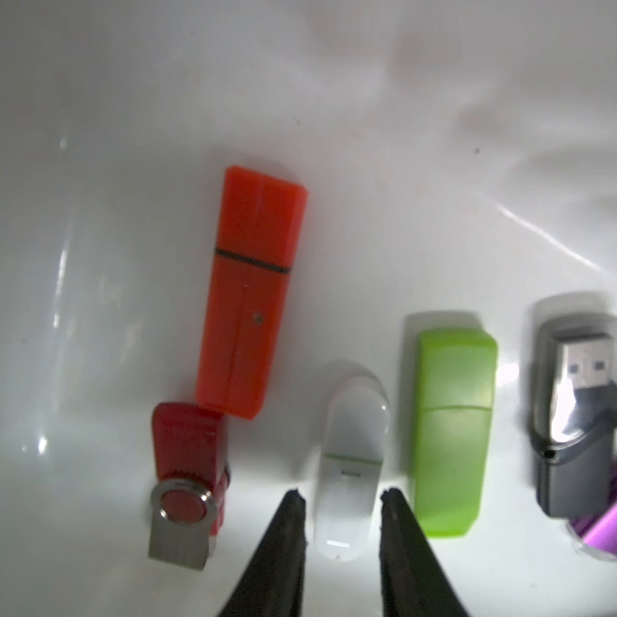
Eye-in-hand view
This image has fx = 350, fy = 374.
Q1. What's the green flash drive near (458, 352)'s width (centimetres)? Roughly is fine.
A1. Around 2 centimetres, I'd say.

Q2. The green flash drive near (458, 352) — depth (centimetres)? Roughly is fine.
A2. It's 8 centimetres away.

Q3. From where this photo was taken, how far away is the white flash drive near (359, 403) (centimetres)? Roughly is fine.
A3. About 9 centimetres.

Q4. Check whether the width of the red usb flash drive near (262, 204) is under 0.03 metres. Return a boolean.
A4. true

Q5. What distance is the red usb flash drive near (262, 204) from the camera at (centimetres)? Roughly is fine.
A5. It's 7 centimetres away.

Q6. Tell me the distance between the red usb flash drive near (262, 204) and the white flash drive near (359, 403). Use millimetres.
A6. Roughly 51 millimetres in a straight line.

